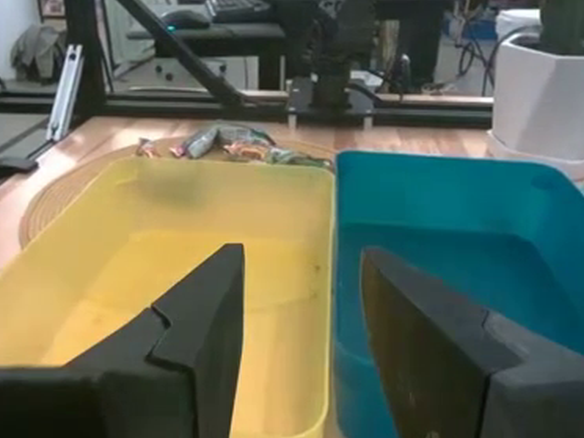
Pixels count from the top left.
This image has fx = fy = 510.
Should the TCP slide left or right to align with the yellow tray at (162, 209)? left
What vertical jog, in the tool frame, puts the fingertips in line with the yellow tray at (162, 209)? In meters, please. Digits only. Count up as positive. -0.12
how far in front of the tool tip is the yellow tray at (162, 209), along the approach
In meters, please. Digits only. 0.29
